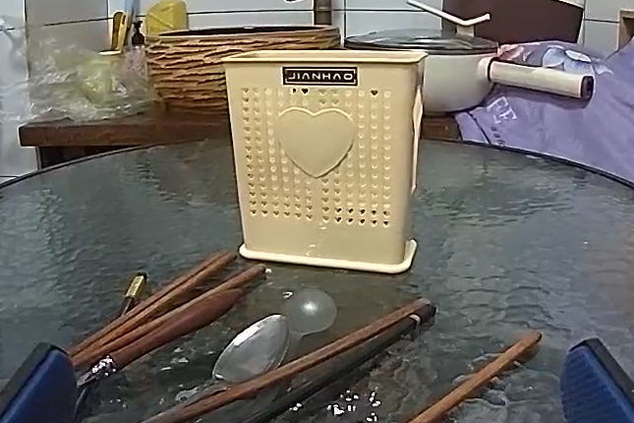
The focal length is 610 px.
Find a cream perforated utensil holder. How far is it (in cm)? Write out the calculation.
Location: (323, 123)
Edges: (314, 265), (325, 51)
Apparent size = sqrt((325 - 314)**2 + (265 - 51)**2) = 214 px
Physical size ~ 16.1 cm
Depth = focal length * physical size / apparent size = 610 * 16.1 / 214 = 45.9 cm
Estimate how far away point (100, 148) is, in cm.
106.3
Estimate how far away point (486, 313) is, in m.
0.381
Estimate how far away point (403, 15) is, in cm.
139.9
